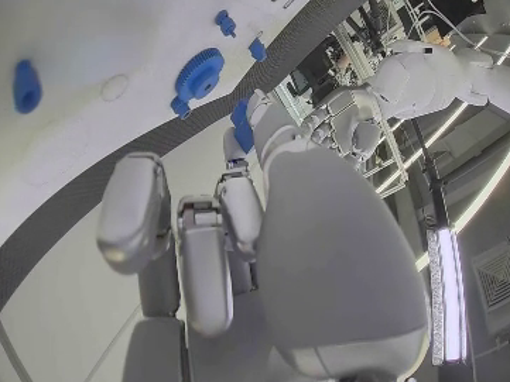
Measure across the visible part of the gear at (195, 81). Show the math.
Physical span ~ 6.0 cm
Opposite edges: (182, 101), (218, 50)
Span in pixels = sqrt((218 - 182)**2 + (101 - 50)**2) = 62 px
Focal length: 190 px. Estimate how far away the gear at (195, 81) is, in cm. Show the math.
Distance = focal length * physical span / span in pixels = 190 * 6.0 / 62 = 18.4 cm
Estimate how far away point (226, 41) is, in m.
0.188
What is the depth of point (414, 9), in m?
2.743
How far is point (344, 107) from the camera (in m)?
0.267
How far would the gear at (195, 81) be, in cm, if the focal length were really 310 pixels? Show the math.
Distance = focal length * physical span / span in pixels = 310 * 6.0 / 62 = 30.0 cm
